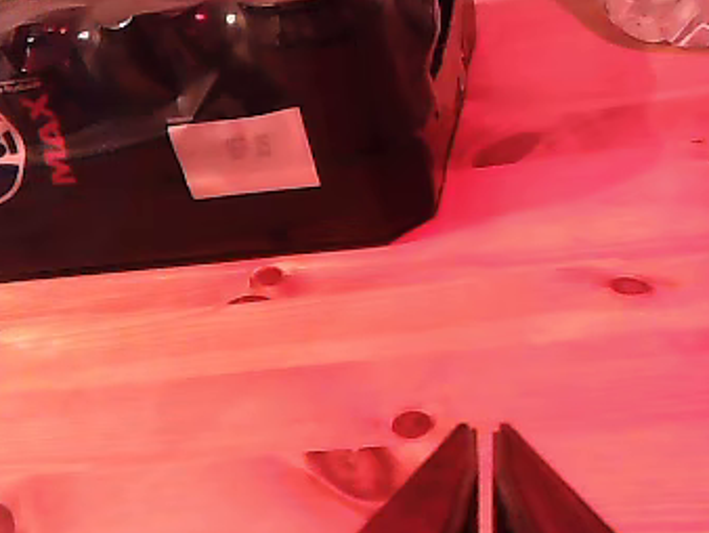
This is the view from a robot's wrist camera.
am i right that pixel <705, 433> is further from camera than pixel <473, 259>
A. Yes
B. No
B. No
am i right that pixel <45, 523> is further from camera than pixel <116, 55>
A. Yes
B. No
B. No
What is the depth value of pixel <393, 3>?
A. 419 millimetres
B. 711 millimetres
A. 419 millimetres
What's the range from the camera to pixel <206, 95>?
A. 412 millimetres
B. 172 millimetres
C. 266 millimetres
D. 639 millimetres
A. 412 millimetres
